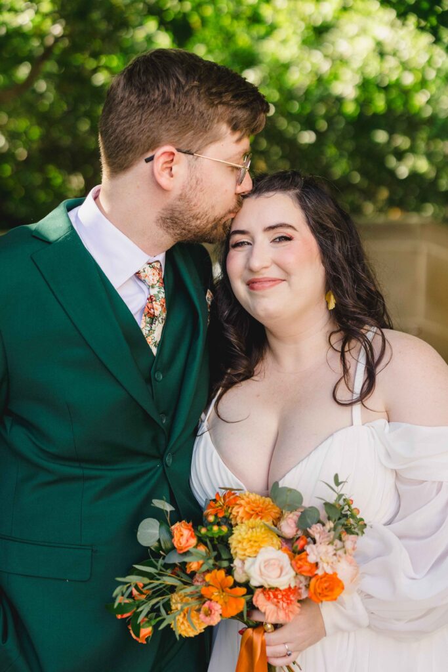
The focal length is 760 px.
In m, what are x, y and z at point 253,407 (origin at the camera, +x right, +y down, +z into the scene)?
(0.12, 0.29, 3.04)

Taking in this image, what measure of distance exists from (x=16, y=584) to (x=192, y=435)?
836 mm

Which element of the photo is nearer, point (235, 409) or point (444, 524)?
point (444, 524)

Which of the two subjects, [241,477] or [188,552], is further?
[241,477]

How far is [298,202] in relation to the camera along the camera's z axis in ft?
9.89

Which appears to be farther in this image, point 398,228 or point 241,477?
point 398,228

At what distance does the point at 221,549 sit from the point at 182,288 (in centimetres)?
108

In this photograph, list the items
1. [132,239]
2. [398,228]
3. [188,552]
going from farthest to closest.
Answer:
[398,228] > [132,239] > [188,552]

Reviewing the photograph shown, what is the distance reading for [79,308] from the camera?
2545mm

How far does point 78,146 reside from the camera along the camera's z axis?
795 cm

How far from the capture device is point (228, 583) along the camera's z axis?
2238 millimetres

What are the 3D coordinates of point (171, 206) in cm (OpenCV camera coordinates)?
(-19, -48, 282)

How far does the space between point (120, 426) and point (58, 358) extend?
311 millimetres

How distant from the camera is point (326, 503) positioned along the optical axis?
234cm

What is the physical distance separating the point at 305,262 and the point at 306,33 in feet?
11.6

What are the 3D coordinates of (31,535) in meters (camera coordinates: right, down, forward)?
(-0.66, 0.68, 2.59)

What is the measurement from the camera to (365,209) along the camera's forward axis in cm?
874

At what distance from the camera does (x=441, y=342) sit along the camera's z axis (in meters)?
7.29

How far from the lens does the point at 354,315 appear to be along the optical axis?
304cm

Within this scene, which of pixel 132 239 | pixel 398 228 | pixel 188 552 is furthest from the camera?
pixel 398 228

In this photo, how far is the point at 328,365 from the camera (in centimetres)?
298

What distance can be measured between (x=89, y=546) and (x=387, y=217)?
703 centimetres

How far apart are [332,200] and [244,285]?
1.81 ft
